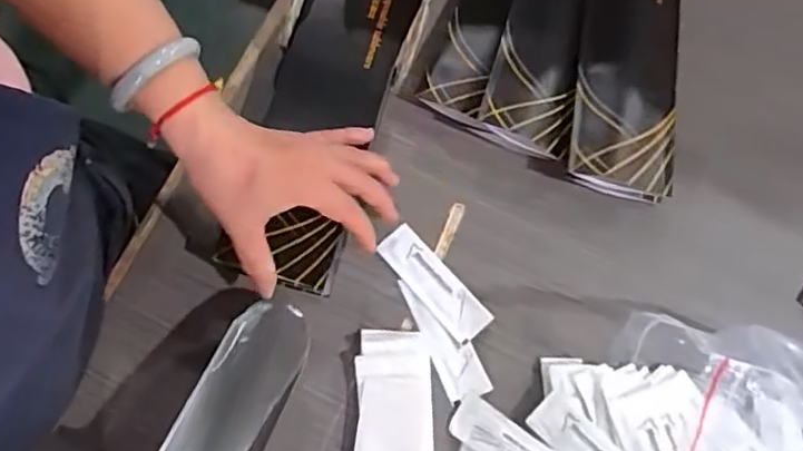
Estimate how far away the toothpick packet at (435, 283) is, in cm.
46.9
